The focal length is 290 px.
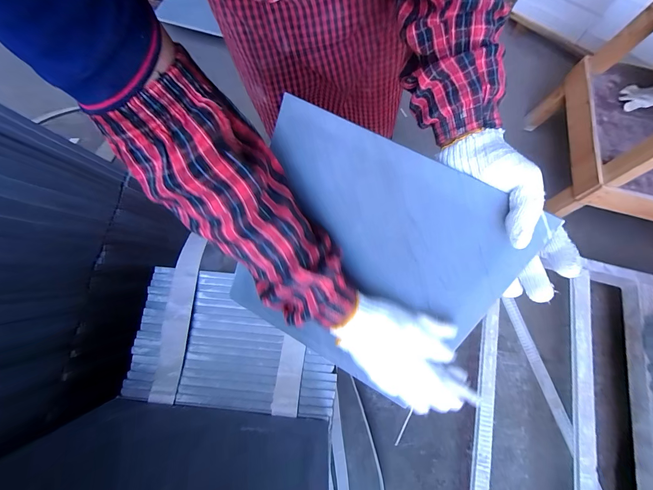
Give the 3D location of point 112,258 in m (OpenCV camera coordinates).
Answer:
(-0.370, 0.023, 0.510)

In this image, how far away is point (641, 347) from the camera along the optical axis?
2.658ft

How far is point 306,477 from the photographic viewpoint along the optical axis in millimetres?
292

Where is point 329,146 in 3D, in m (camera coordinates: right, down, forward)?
(0.003, -0.109, 0.326)

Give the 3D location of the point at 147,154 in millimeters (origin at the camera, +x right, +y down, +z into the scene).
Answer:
(-129, -66, 212)

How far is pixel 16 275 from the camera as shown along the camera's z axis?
329 millimetres

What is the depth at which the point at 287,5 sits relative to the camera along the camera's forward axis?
418 mm

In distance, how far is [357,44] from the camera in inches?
18.81

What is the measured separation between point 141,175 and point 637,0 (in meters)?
1.994

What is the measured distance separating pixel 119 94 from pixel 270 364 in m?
0.381

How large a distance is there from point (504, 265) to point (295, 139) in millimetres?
263

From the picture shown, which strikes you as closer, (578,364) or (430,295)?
(430,295)

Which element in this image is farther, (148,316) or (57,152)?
(148,316)

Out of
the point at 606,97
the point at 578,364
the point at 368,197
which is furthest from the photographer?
the point at 606,97

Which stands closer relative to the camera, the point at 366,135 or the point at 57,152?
the point at 366,135

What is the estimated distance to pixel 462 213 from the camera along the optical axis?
0.298m

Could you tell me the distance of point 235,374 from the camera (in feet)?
1.450

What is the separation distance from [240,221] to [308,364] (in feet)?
0.942

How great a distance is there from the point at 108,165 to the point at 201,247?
0.190 metres

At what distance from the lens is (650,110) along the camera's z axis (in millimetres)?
905

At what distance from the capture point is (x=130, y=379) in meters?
0.438

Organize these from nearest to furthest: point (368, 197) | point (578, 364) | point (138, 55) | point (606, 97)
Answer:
point (138, 55) → point (368, 197) → point (578, 364) → point (606, 97)

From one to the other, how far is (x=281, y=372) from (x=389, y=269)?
23.5 cm
